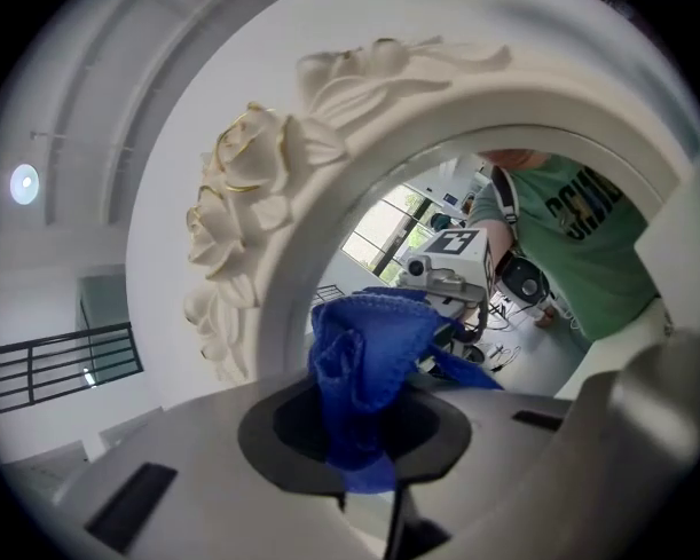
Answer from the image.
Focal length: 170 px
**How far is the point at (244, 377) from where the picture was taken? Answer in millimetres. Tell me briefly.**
About 102 mm.

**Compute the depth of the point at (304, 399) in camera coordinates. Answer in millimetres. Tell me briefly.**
67 mm.

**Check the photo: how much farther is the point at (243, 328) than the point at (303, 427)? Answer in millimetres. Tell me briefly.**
I'd say 29 mm.

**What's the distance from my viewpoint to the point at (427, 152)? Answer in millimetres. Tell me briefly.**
Somewhere near 73 mm.

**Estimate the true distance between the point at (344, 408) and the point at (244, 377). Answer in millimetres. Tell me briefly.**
The distance is about 78 mm.

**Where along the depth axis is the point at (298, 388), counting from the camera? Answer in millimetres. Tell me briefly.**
Maybe 70 mm.

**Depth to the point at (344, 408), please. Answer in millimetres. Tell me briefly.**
71 mm, roughly.

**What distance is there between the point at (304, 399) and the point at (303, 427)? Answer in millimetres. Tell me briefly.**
Just about 16 mm.

